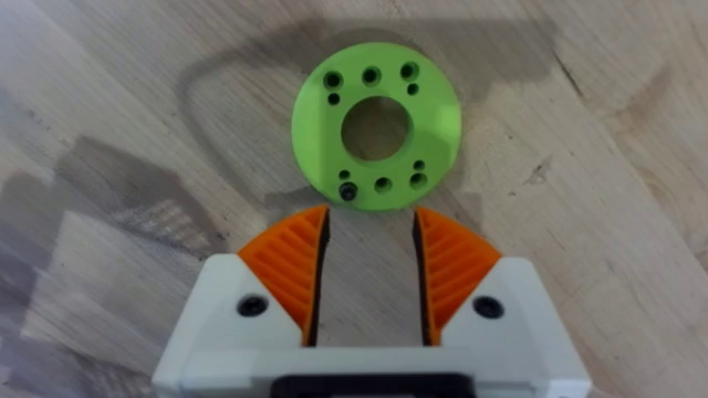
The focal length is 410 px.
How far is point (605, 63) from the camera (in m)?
0.225
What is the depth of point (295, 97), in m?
0.220
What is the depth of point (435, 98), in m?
0.206
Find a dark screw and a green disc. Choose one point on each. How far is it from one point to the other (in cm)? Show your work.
Dark screw: at (349, 190), depth: about 21.9 cm
Green disc: at (430, 122), depth: about 20.9 cm
Offset across the image: about 5.5 cm
Depth offset = 21.9 - 20.9 = 1.0 cm
Total distance = sqrt(offset across the image^2 + depth offset^2) = sqrt(5.5^2 + 1.0^2) = 5.6 cm
